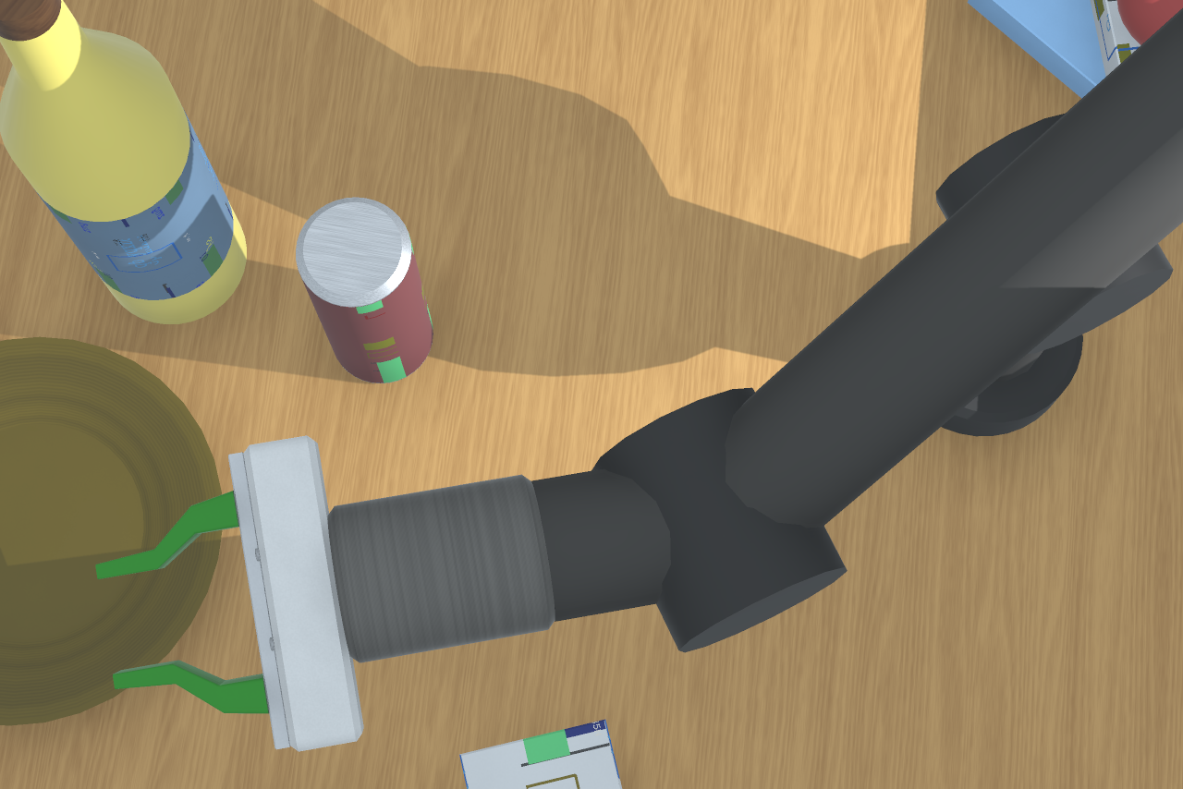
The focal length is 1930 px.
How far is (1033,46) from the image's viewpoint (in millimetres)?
1041

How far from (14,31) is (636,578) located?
315mm

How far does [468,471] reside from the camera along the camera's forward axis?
0.988 metres

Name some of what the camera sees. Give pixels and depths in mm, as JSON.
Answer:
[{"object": "bottle", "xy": [117, 163], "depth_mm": 824}]

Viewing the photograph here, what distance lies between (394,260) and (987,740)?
14.73 inches

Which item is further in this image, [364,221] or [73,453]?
[73,453]

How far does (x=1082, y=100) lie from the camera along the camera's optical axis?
0.674 m

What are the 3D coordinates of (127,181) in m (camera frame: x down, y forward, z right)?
(-0.092, 0.833, -0.200)

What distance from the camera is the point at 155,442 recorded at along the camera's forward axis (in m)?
0.980

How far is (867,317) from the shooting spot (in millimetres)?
700

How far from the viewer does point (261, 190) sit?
1.030 m

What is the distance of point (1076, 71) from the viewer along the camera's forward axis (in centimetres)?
102.7

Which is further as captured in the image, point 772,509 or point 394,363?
point 394,363

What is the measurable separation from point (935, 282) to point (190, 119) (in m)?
0.503

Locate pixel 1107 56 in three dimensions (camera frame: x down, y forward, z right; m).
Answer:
(-0.178, 1.016, 0.272)

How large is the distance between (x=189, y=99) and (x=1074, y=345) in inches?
19.09

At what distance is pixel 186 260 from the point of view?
938mm

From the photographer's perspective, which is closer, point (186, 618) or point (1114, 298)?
point (1114, 298)
